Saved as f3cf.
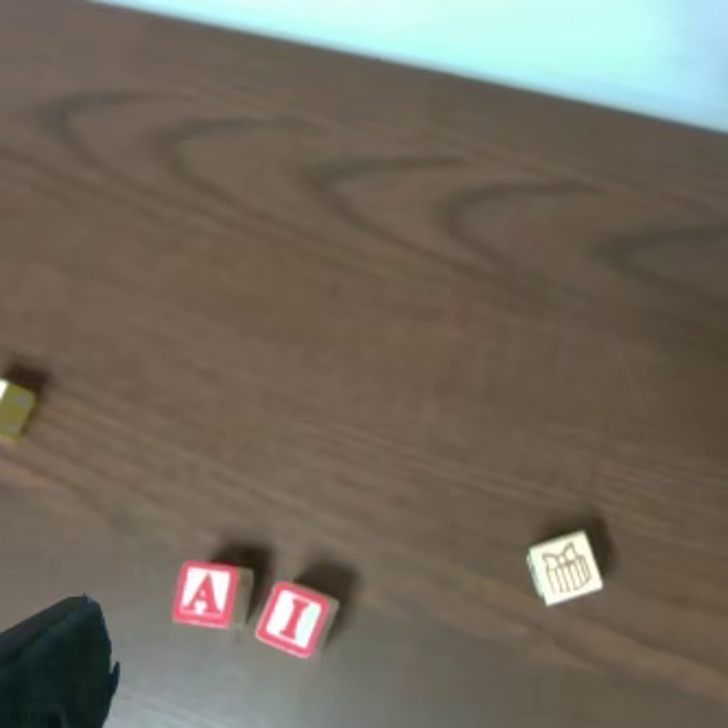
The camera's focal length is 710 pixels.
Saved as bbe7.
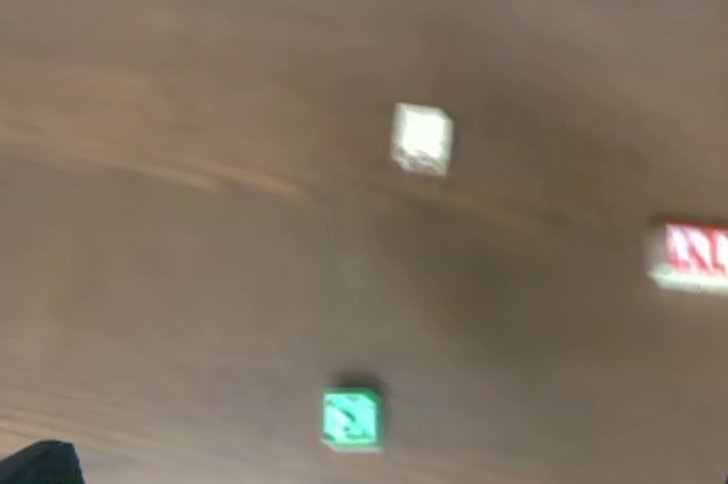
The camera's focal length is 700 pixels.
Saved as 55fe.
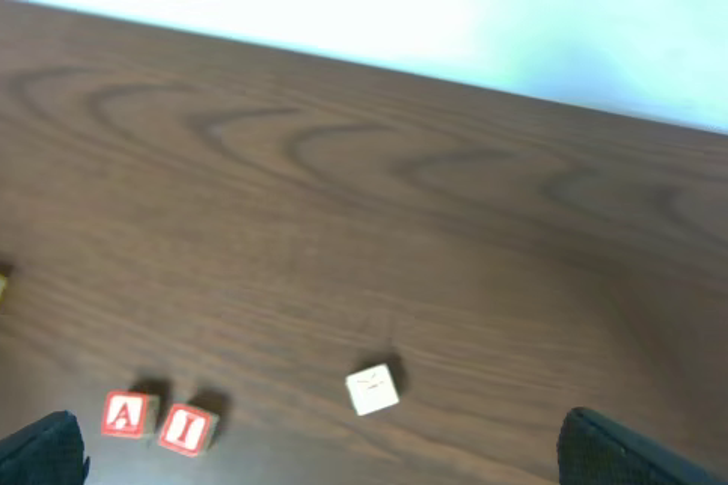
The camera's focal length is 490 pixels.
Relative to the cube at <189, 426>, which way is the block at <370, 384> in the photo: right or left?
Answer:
Right.
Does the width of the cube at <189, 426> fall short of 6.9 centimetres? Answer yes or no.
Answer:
Yes.
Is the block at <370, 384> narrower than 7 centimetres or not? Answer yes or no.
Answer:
Yes.
